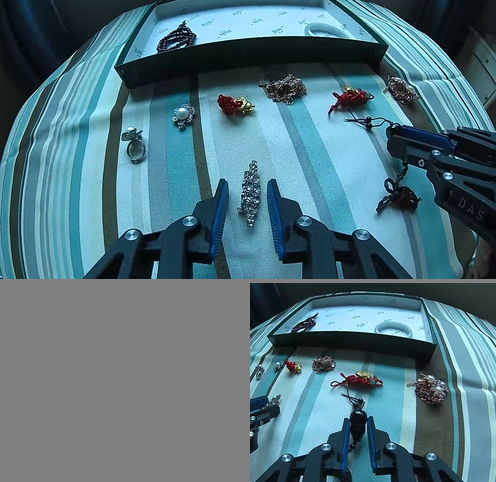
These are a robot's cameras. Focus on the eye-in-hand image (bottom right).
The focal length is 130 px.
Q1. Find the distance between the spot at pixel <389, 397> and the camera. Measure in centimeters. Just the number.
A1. 15.3

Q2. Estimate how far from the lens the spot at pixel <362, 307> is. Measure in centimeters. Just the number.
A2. 30.5

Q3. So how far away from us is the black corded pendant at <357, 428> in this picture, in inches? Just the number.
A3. 4.5

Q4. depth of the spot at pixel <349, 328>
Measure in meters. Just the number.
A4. 0.242

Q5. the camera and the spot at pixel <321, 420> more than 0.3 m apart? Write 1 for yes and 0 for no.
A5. 0

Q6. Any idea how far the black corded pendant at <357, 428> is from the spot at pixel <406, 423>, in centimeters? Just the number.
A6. 5.4

